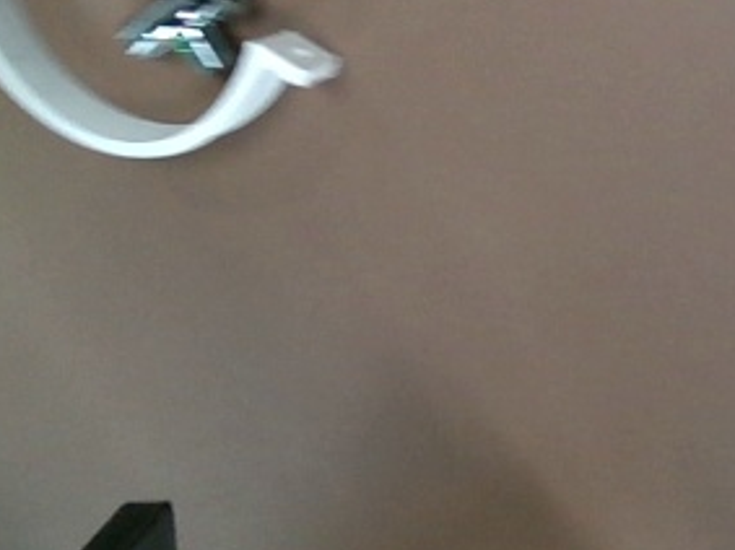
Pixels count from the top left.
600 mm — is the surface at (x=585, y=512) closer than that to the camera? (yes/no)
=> Yes
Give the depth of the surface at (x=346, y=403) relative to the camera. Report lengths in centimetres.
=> About 47.9 cm
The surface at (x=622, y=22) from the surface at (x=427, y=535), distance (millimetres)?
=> About 269 mm
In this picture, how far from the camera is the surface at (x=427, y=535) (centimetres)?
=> About 49.3 cm
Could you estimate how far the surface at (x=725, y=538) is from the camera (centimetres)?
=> About 41.5 cm
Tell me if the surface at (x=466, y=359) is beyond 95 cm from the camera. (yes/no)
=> No
